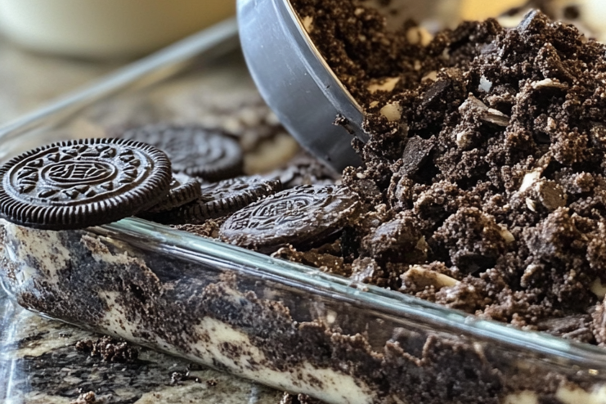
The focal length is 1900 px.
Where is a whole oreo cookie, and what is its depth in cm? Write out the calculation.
Location: (290, 217)
Edges: (218, 235), (356, 202)
Size in the image = sqrt((356 - 218)^2 + (235 - 202)^2) = 142 px
True size: about 3.7 cm
Depth = focal length * true size / size in the image = 1900 * 3.7 / 142 = 49.5 cm
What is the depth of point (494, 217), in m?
0.49
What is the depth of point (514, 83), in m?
0.52
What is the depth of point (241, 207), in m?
0.52
